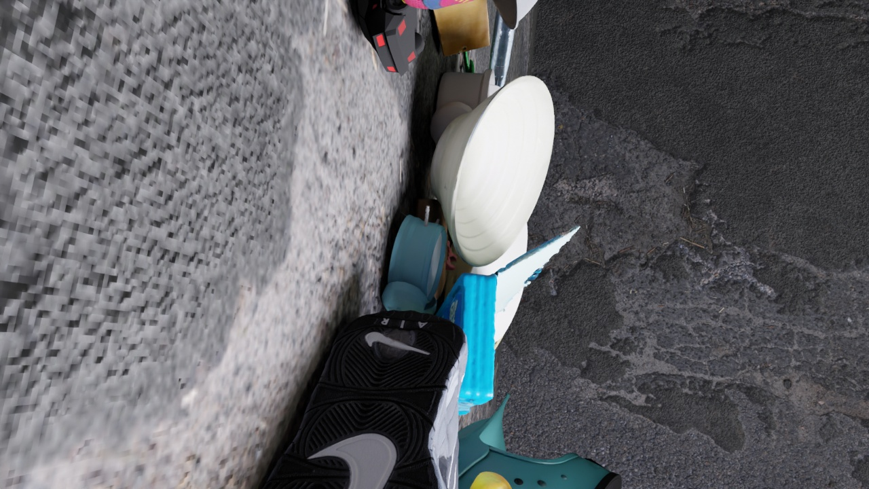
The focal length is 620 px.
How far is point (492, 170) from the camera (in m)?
0.543
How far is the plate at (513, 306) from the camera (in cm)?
76.9
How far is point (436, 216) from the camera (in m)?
0.609
